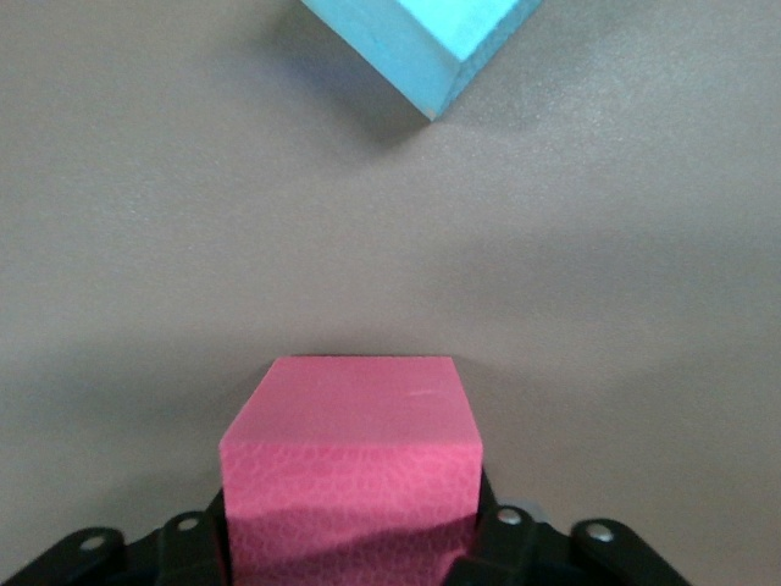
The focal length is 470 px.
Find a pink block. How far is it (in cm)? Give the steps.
Pixel: (350, 457)
Edge pixels: (222, 471), (478, 471)
Size in pixels = 478 - 222 = 256 px
Actual size ~ 5.9 cm
Depth = focal length * actual size / size in pixels = 470 * 5.9 / 256 = 10.8 cm
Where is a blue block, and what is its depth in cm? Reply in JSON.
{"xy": [430, 45], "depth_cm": 10.9}
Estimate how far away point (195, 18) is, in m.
0.16
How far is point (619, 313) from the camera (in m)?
0.17
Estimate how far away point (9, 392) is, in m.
0.17
